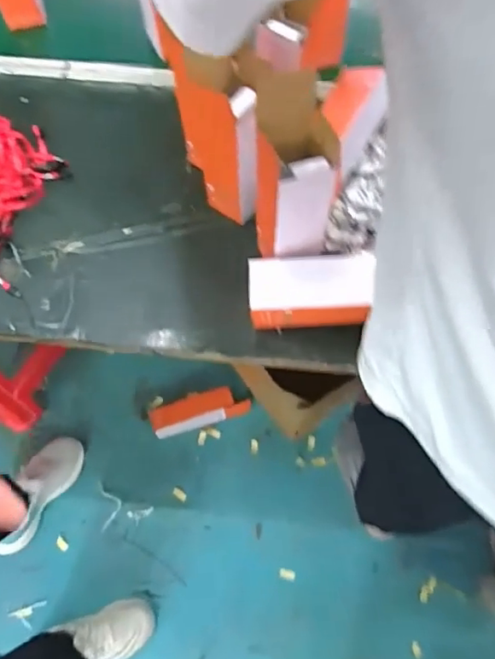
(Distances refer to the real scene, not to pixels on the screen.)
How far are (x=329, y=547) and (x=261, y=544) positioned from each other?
16.5 centimetres

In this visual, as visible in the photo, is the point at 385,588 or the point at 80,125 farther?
the point at 385,588

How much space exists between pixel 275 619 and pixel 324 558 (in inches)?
7.27

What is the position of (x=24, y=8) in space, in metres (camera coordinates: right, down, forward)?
(-0.353, -0.508, 0.848)

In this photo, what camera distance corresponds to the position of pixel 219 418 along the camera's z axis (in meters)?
1.356

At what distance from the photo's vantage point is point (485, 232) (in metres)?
0.260

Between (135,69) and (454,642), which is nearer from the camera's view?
(135,69)

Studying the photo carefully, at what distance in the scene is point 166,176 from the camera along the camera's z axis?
738 millimetres

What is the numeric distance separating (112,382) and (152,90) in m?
0.867

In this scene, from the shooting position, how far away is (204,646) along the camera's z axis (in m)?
1.237

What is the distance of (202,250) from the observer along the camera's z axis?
2.306ft

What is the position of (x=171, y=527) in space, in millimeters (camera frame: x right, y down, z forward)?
(-184, 481, 1301)

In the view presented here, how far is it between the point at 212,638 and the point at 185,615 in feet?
0.260

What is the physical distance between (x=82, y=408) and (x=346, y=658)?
34.44 inches

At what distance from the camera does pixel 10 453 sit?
52.39 inches

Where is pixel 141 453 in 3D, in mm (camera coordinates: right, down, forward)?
(-274, 321, 1379)

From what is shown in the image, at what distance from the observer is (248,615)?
1259 mm

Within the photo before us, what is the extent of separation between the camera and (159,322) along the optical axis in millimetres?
667

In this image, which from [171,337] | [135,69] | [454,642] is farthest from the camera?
[454,642]

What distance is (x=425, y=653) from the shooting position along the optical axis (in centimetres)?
118.0

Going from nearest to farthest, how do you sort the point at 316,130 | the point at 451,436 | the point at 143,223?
the point at 451,436
the point at 316,130
the point at 143,223

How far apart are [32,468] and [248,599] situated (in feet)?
1.980

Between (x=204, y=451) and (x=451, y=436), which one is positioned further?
(x=204, y=451)
